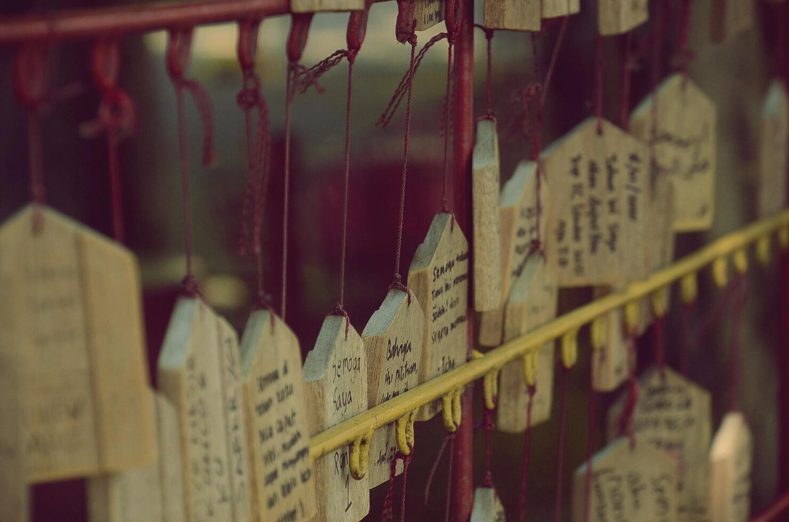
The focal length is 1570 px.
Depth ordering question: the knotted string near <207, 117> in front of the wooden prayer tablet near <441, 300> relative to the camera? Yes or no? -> Yes.
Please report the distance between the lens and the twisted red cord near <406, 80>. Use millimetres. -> 742 mm.
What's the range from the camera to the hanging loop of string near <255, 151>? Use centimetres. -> 65.9 cm.
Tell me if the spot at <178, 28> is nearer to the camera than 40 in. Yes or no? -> Yes.
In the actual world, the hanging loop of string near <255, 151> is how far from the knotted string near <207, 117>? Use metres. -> 0.058 m.
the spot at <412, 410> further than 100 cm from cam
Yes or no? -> No.
